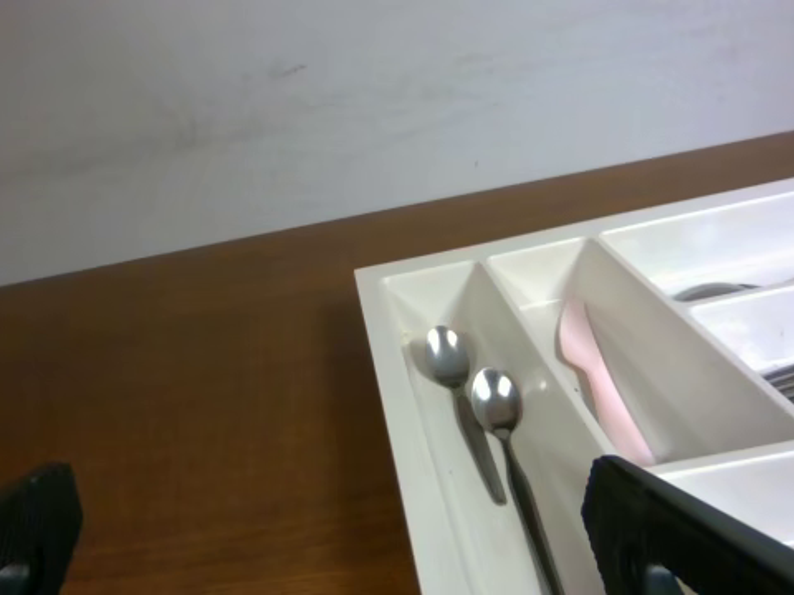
| end effector lateral offset to the tray located at 770,465 | right by 7.0 inches |
| fingertip-to-spoon located at 493,390 distance | 9.2 inches |
| gripper approach offset of the tray located at 770,465 | 3.8 inches |
